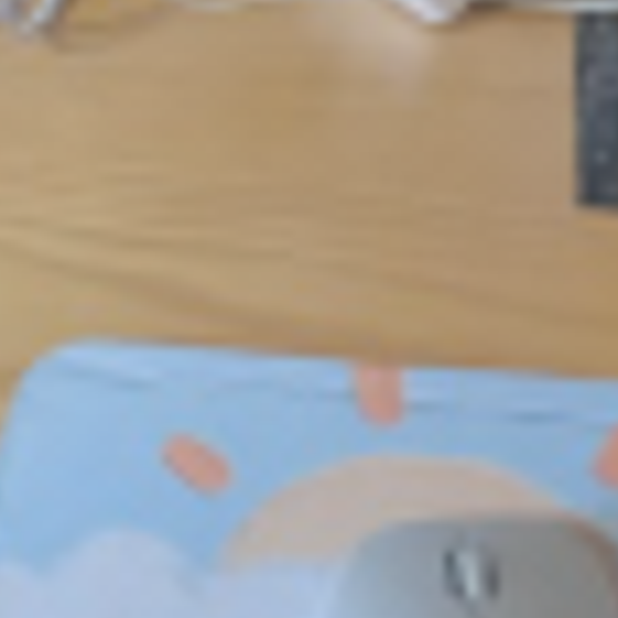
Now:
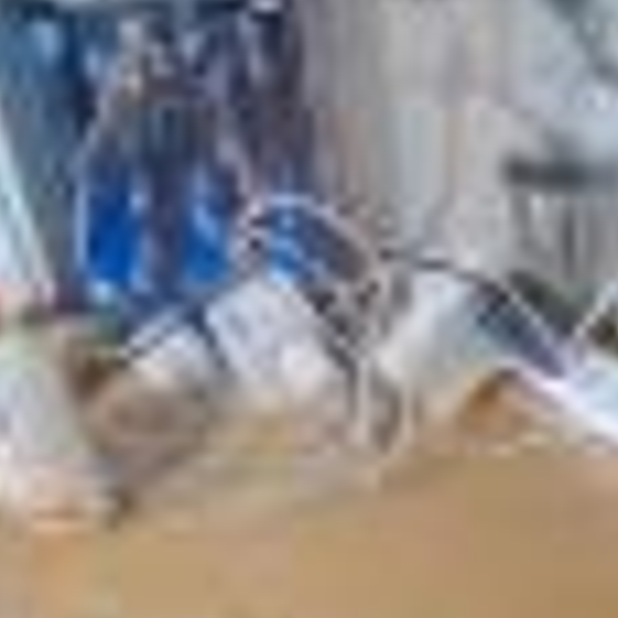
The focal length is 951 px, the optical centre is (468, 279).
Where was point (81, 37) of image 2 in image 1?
out of view
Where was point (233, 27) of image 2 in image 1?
out of view
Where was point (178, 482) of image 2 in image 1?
out of view
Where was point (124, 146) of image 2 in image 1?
out of view
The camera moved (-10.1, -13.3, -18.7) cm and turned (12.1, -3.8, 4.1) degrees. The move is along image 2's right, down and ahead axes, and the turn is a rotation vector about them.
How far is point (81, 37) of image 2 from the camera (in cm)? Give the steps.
Same point in image 1: out of view, so can't triangulate
Depth ≈ 54.9 cm
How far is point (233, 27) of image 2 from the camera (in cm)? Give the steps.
Same point in image 1: out of view, so can't triangulate
Depth ≈ 54.4 cm
